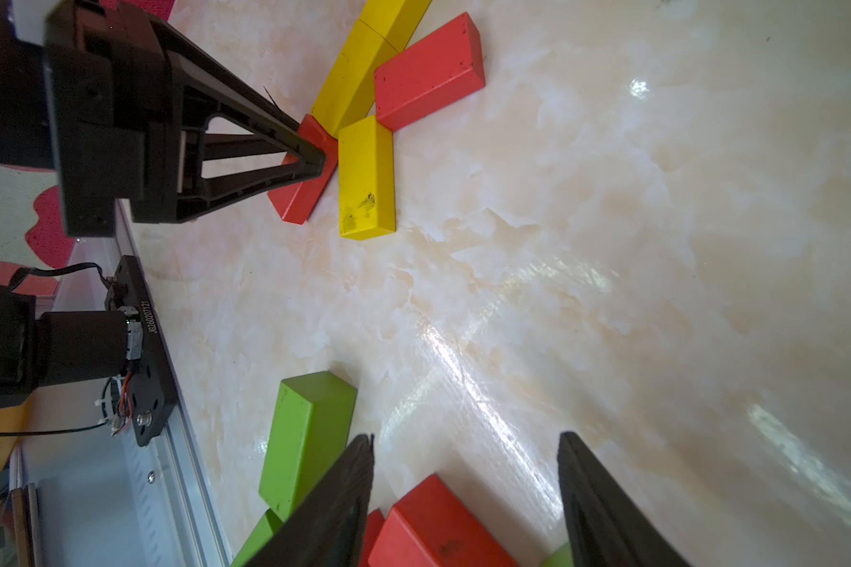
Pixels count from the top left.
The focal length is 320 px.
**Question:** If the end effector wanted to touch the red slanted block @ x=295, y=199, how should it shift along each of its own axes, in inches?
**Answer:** left: 4.3, up: 1.3, forward: 5.6

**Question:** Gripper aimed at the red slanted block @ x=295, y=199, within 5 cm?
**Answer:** No

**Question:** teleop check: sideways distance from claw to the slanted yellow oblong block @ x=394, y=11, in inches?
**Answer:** left: 1.6

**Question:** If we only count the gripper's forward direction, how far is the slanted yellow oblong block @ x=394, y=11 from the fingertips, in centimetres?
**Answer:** 15.7

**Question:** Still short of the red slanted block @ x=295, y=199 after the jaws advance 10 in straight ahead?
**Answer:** No

